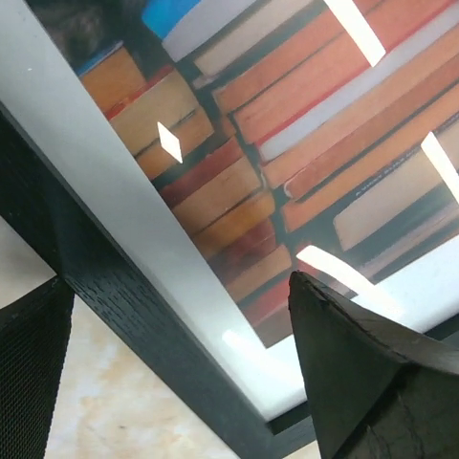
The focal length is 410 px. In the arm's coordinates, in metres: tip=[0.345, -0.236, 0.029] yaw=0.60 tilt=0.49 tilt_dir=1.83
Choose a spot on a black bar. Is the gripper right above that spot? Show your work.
Black bar: pixel (134, 287)
Going straight down, the gripper lands at: (178, 270)
Offset right in the image ≈ -0.017 m
Offset up in the image ≈ -0.005 m
Image right, in the arm's axes = (cos(yaw), sin(yaw)) = (cos(0.60), sin(0.60)) = (0.825, 0.565)
Image up, in the arm's axes = (-sin(yaw), cos(yaw)) = (-0.565, 0.825)
Move = offset right × image right + offset up × image up = -0.017 × (0.825, 0.565) + (-0.005) × (-0.565, 0.825) = (-0.011, -0.014) m
Goal = tip + move = (0.345, -0.236) + (-0.011, -0.014) = (0.334, -0.250) m
Length of the move = √((-0.011)² + (-0.014)²) = 0.018 m
Lined up (within 0.02 m)? 0.018 < 0.02, so yes
